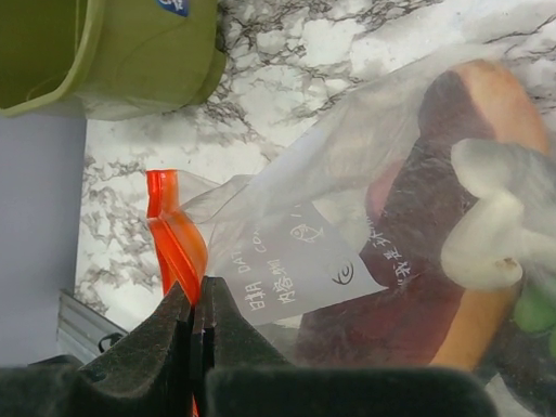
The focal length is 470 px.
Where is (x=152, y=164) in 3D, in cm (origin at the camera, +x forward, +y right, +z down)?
(59.3, -16.3, -5.7)

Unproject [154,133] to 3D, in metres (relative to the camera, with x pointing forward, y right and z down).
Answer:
(0.592, -0.159, -0.096)

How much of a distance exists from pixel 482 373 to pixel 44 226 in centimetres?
68.4

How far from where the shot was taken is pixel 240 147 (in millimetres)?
488

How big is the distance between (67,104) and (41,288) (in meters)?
0.425

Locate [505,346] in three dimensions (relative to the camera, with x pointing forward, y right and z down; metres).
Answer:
(0.251, 0.115, 0.071)

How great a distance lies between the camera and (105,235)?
26.45 inches

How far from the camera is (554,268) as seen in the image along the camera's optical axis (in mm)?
259

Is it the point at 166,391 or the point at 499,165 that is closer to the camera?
the point at 166,391

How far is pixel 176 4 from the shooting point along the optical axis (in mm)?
441

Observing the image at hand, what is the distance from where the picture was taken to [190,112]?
0.545 meters

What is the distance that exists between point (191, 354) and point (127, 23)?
37.8 centimetres

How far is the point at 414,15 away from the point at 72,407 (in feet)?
1.276

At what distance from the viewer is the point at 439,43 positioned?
0.356 meters

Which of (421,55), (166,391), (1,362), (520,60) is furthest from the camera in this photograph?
(1,362)

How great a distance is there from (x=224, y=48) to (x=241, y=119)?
8.5cm

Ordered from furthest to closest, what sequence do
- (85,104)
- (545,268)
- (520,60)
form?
(85,104) > (520,60) > (545,268)

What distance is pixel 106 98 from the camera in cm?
43.9

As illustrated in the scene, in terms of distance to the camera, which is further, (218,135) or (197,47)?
(218,135)

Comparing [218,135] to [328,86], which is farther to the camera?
[218,135]

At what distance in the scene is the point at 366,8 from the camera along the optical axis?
0.395 metres

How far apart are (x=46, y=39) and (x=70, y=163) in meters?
0.214

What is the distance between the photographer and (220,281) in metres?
0.135
